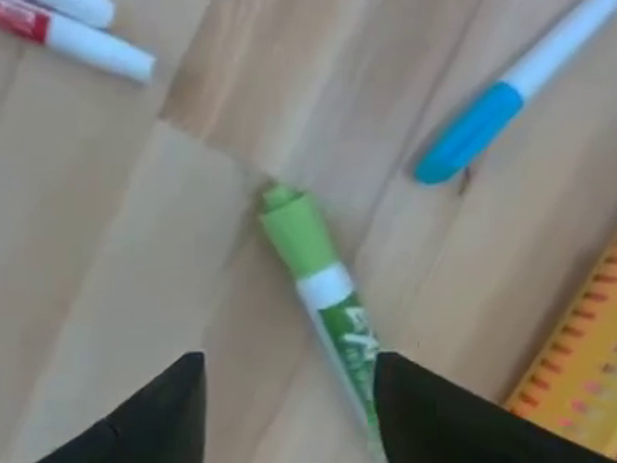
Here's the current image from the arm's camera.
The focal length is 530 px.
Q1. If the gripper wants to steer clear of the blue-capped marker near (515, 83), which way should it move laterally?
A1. Left.

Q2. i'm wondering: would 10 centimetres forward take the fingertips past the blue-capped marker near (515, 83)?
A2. Yes.

